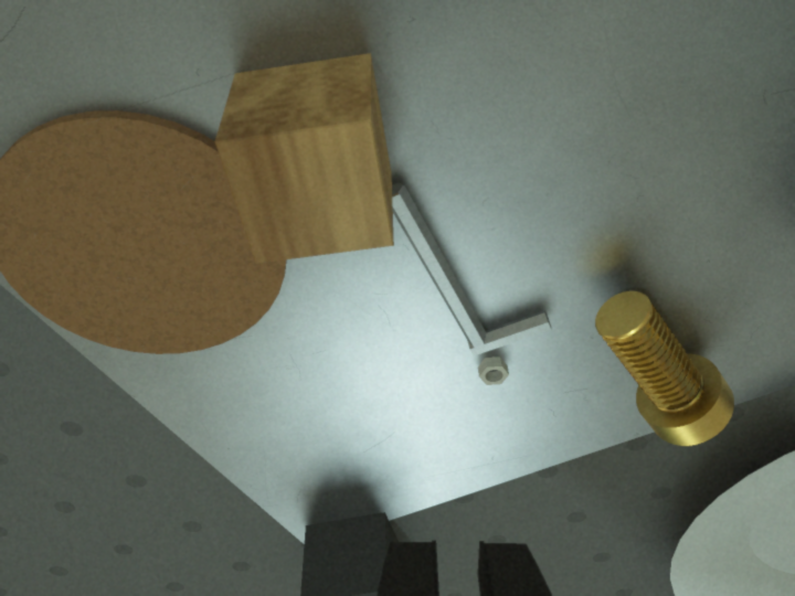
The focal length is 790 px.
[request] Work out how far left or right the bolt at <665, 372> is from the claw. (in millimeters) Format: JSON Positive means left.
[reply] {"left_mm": -78}
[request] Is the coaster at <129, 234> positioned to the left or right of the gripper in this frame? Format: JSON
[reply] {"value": "left"}
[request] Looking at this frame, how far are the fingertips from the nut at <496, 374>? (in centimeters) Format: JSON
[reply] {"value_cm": 15.9}
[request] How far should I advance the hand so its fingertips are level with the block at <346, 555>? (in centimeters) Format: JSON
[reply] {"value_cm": 16.7}
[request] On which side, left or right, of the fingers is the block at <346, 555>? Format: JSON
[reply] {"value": "left"}
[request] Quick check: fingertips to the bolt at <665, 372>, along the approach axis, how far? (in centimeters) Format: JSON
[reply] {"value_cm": 12.6}
